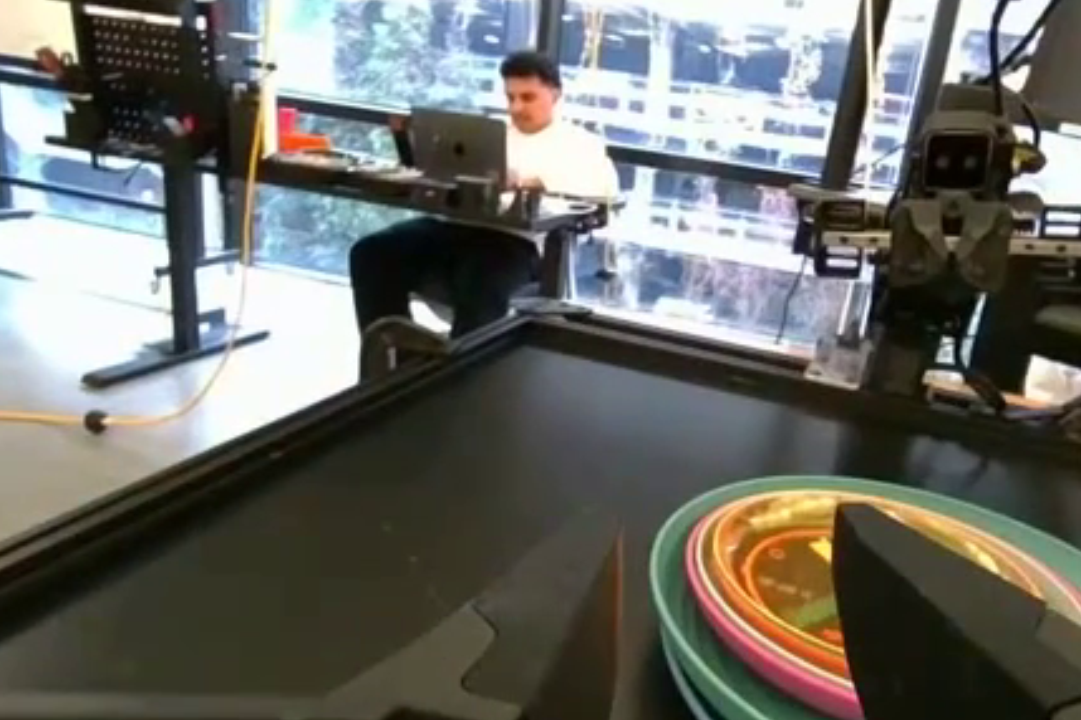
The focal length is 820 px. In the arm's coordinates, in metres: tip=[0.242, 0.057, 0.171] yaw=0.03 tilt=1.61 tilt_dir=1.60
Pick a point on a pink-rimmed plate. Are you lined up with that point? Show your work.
Pink-rimmed plate: at (706, 592)
Spot straight below the gripper: below the image
Error right in the image ≈ 0.038 m
Error up in the image ≈ 0.224 m
Image right, in the arm's axes = (cos(yaw), sin(yaw)) = (cos(0.03), sin(0.03)) = (1.000, 0.030)
Image up, in the arm's axes = (-sin(yaw), cos(yaw)) = (-0.030, 1.000)
Move = error right × image right + error up × image up = 0.038 × (1.000, 0.030) + 0.224 × (-0.030, 1.000) = (0.031, 0.225) m
Target = tip + move = (0.242, 0.057) + (0.031, 0.225) = (0.273, 0.282) m
Distance to move = √(0.031² + 0.225²) = 0.227 m
Lined up (within 0.02 m)? 0.227 ≥ 0.02, so no
